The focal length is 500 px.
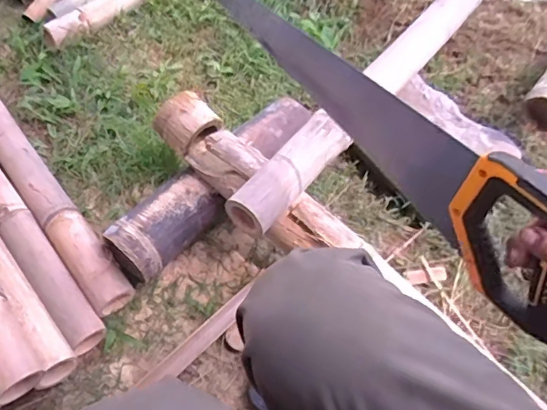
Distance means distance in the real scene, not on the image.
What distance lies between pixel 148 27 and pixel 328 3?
1.383 ft

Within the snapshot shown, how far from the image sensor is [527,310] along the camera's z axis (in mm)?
501

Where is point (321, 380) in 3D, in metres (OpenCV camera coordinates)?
(0.027, 0.104, 0.310)

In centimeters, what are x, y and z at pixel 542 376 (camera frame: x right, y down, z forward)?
(37.5, 24.2, 77.5)

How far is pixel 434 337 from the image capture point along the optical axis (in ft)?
1.10

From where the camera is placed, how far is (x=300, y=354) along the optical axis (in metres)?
0.31

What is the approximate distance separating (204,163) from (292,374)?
0.52m

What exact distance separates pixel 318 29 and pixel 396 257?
21.53 inches

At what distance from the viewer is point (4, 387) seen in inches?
22.20

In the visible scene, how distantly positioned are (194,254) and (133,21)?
631 millimetres

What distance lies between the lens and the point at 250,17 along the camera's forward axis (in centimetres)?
60.9

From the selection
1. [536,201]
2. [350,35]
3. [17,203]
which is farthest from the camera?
[350,35]

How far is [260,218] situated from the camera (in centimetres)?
64.6

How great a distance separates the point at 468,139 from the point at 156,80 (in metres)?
0.60

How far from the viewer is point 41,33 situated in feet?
3.46

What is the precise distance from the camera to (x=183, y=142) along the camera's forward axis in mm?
771

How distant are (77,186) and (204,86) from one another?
0.36 metres

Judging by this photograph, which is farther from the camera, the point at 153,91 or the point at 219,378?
the point at 153,91

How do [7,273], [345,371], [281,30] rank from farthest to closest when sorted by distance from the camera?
[7,273] > [281,30] > [345,371]

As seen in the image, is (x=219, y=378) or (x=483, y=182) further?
(x=219, y=378)

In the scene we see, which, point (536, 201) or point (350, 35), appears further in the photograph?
point (350, 35)

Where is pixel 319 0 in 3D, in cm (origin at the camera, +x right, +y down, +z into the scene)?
(10.4, -47.8, 117.0)

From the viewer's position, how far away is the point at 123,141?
910mm
